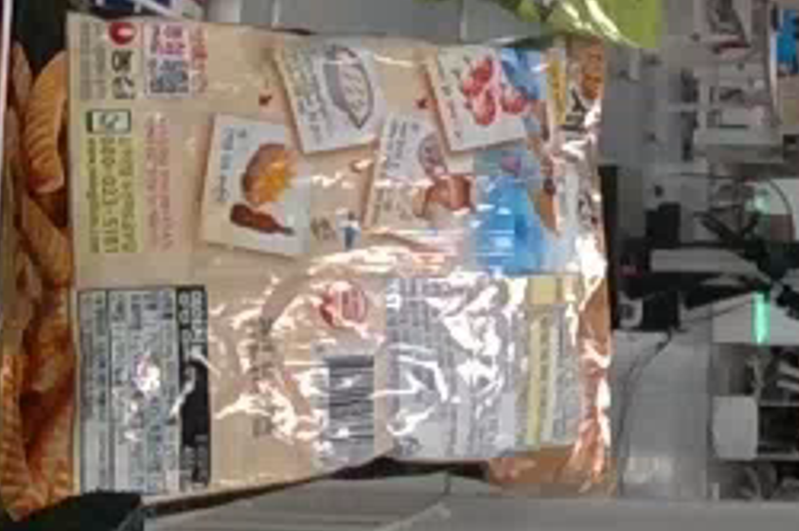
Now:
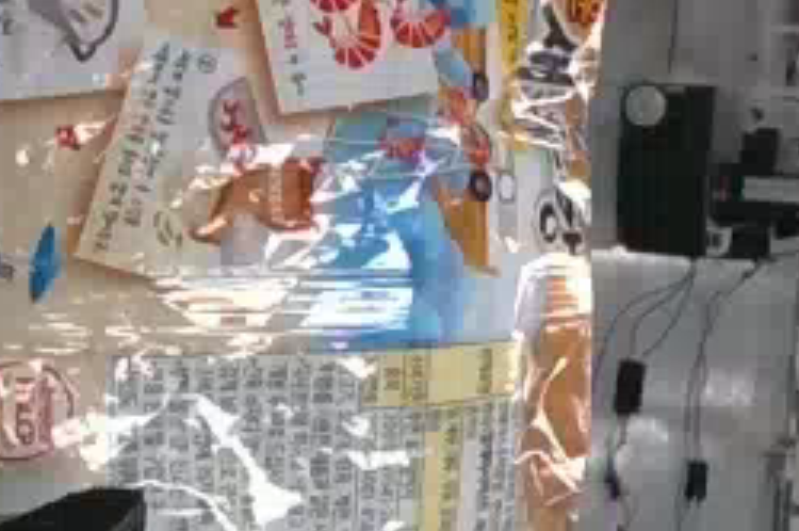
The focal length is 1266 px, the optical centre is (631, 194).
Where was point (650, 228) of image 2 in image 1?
hidden
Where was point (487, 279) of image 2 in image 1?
[556, 238]
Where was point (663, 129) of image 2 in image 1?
hidden
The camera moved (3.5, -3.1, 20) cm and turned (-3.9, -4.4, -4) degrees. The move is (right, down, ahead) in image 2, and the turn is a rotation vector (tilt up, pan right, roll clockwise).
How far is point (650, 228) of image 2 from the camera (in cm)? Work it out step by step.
Same point in image 1: hidden, so can't triangulate
Depth ~ 414.1 cm
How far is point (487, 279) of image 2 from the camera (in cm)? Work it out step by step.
Same point in image 1: (556, 238)
Lens distortion: small
With the camera's turn undone = (556, 238) rotated by (3.9, 4.4, 4) degrees = (653, 150)
Parallax in x = 653 - 487 = 166 px
Pixels from centre = 653 - 631 = 22 px
Depth = (focal length * move right - pixels from centre * move ahead) / parallax = (1266 * 3.5 - 22 * 20) / 166 = (4431 - 440) / 166 = 3991 / 166 = 24.0 cm
